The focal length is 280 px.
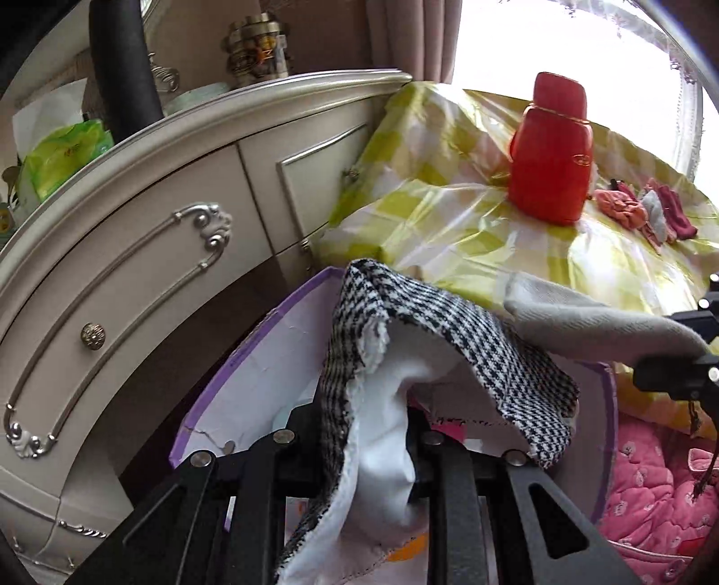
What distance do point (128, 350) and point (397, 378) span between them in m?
0.309

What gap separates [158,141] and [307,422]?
22.6 centimetres

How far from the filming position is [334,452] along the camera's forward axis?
63 mm

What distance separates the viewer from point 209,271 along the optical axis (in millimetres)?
281

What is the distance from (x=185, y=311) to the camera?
0.279 meters

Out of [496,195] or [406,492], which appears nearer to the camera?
[406,492]

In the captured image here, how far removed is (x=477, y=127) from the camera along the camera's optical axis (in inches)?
14.67

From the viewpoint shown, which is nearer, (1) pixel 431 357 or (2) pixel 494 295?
(1) pixel 431 357

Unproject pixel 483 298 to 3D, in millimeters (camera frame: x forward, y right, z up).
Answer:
(238, 119, 11)

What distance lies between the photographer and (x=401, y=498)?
6.0 cm

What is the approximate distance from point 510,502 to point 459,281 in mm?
230

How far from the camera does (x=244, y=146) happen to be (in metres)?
0.230

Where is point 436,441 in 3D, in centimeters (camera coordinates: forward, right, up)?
(7.3, 2.4, -3.9)

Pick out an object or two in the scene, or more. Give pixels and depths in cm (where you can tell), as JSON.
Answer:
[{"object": "grey cloth", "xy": [597, 319]}, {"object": "black-and-white houndstooth cloth", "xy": [472, 333], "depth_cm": 7.7}, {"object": "purple-rimmed box", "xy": [251, 355], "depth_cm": 25.1}]

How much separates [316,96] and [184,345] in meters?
0.326

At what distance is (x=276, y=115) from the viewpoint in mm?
219

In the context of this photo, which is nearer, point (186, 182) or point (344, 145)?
point (186, 182)

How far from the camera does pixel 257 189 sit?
27.1 centimetres
